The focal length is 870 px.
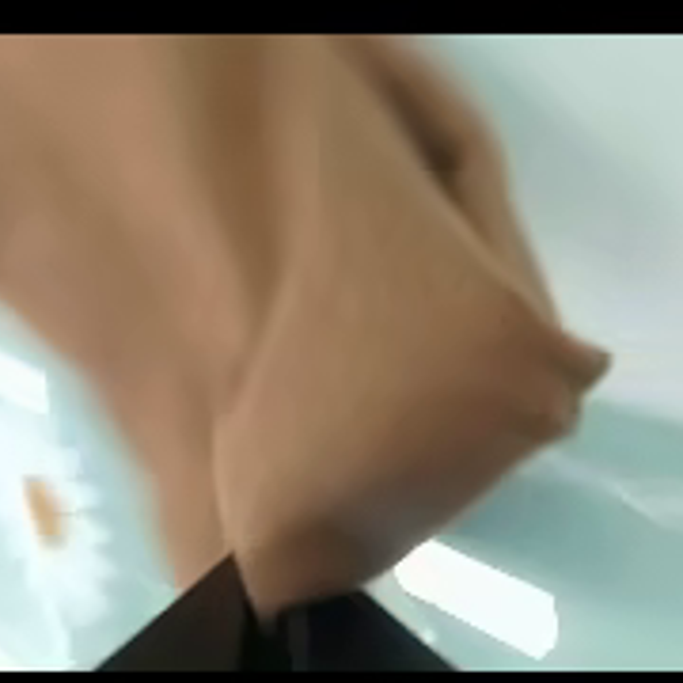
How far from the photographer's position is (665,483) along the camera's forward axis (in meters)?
0.20

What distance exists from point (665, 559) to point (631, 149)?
9.4cm

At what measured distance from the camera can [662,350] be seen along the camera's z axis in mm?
193

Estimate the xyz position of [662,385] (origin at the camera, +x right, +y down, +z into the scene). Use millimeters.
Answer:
(69, 10, 196)

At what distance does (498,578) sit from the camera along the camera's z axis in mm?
243

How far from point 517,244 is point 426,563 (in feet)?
0.34

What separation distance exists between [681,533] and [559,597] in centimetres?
4.1

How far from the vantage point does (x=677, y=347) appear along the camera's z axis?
0.19m

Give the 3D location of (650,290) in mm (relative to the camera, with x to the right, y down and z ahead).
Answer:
(64, -10, 190)

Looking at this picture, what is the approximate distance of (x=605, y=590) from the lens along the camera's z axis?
0.22 metres

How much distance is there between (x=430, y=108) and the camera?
0.678 ft

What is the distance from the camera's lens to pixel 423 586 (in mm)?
264

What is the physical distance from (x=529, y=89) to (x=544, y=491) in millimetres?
98

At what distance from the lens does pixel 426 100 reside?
0.21 meters

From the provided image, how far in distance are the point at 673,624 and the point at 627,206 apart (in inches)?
3.93

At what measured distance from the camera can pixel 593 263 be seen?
7.74 inches

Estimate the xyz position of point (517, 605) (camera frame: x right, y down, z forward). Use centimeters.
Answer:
(4.9, 7.3, 24.1)

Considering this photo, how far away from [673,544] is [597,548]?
1.9 centimetres
